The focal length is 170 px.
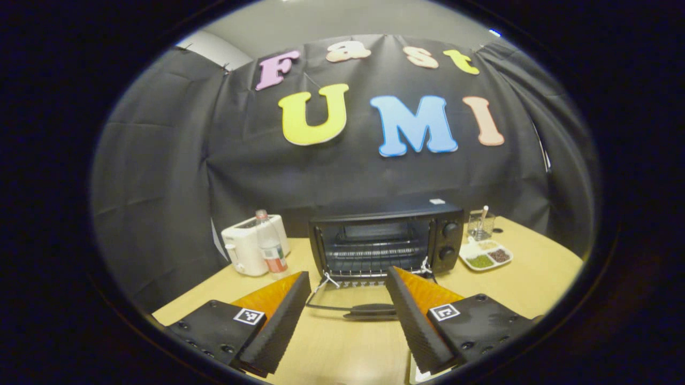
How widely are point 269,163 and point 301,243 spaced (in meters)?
0.435

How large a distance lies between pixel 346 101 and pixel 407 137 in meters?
0.328

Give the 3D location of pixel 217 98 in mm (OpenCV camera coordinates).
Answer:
(-864, -762, 750)

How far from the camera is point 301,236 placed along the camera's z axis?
0.773 m

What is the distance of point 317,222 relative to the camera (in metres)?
0.375

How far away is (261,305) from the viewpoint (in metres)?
0.078

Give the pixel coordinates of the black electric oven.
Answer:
(385,240)

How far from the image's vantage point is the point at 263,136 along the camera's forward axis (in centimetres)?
72.7

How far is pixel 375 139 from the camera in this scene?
2.160 feet

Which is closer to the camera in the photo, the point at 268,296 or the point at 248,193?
the point at 268,296

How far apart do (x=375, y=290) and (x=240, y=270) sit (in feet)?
1.426

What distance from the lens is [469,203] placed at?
59.9cm

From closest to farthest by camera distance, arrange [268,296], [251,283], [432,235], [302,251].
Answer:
[268,296], [432,235], [251,283], [302,251]

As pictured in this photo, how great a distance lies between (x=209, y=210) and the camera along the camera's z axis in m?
0.756

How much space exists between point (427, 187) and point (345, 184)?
33.9 cm

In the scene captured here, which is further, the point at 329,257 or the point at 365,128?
the point at 365,128

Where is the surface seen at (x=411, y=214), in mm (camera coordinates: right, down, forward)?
(142, 45, 330)

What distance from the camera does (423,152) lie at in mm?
625
